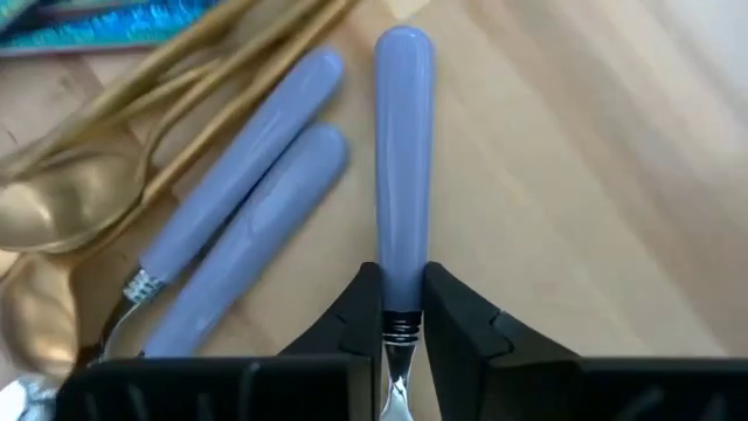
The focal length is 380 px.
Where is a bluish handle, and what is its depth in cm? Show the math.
Position in the image: (403, 45)
Edges: (404, 27), (407, 311)
Span in the image = sqrt((407 - 404)**2 + (311 - 27)**2) = 284 px
True span ~ 7.7 cm
Distance = focal length * true span / span in the image = 380 * 7.7 / 284 = 10.3 cm
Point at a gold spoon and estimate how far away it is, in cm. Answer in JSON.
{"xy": [66, 199], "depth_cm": 10.7}
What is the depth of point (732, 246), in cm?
11.3
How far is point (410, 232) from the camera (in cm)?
10.1
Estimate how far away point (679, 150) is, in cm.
11.6
